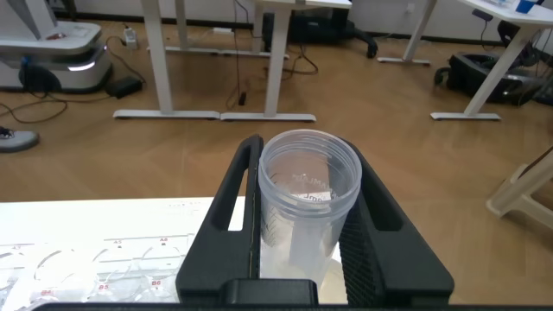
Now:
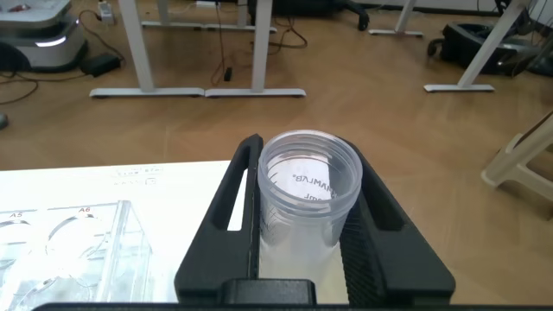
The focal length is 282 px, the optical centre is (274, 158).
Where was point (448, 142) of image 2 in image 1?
[453, 170]
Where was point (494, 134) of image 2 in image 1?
[500, 163]
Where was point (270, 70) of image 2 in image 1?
[283, 95]
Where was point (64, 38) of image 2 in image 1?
[93, 63]
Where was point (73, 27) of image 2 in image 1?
[102, 52]
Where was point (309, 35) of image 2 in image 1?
[320, 62]
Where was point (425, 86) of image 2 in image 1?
[432, 114]
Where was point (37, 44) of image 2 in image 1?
[69, 68]
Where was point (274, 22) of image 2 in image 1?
[287, 49]
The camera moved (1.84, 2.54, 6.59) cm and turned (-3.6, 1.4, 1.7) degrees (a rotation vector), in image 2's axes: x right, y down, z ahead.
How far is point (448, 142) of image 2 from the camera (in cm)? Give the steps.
Same point in image 1: (453, 170)
Lens distortion: small
Without the rotation = (453, 170) rotated by (3.6, -1.4, -1.7) degrees = (443, 147)
Parallax in x = 443 - 448 = -5 px, too small to triangulate
Depth ≈ 155.2 cm
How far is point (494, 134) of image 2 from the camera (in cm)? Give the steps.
Same point in image 1: (500, 163)
Lens distortion: small
Without the rotation = (500, 163) rotated by (3.6, -1.4, -1.7) degrees = (489, 139)
Parallax in x = 489 - 494 = -5 px, too small to triangulate
Depth ≈ 166.5 cm
